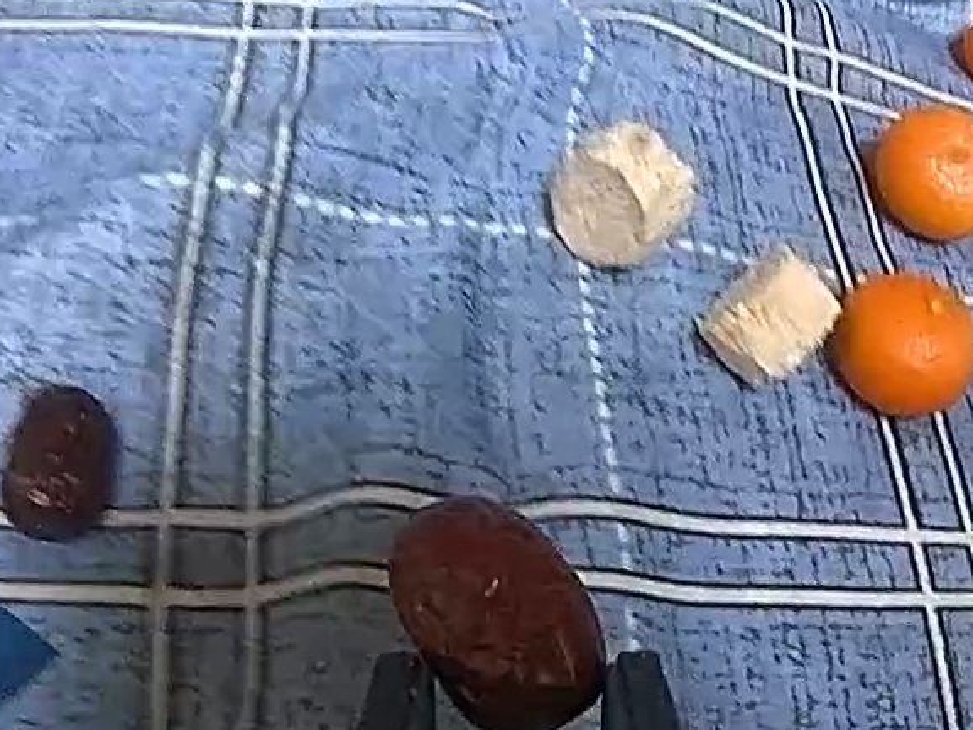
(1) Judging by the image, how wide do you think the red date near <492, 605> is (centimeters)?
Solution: 2.0 centimeters.
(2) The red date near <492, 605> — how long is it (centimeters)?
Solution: 3.0 centimeters.
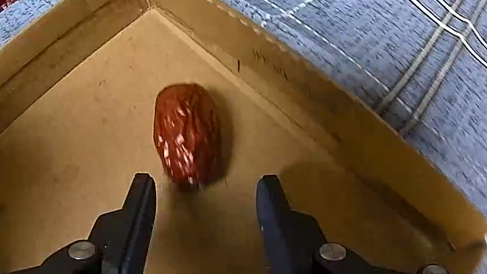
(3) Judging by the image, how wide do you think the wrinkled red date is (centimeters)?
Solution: 2.7 centimeters.
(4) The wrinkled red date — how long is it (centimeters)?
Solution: 3.9 centimeters.
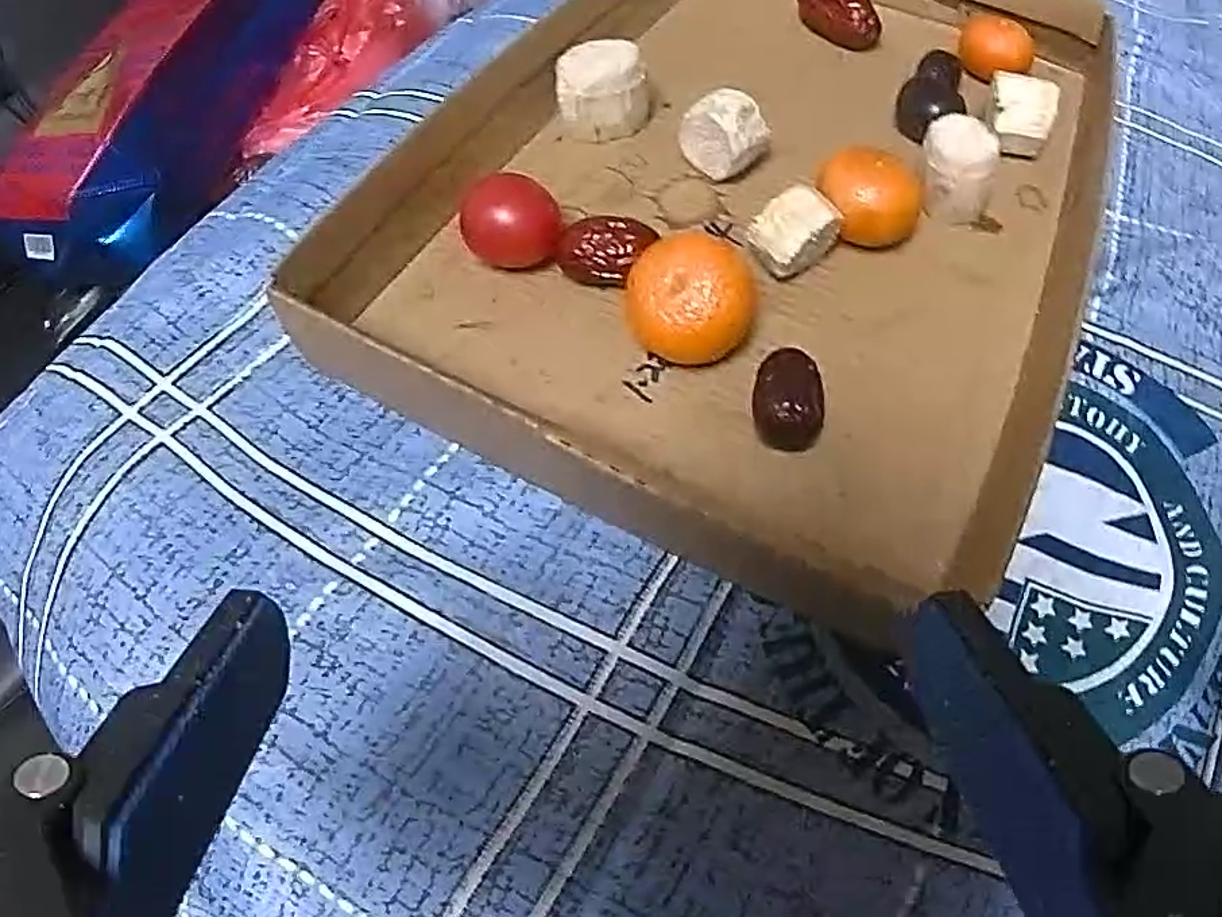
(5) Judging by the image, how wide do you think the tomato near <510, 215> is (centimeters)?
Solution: 3.2 centimeters.
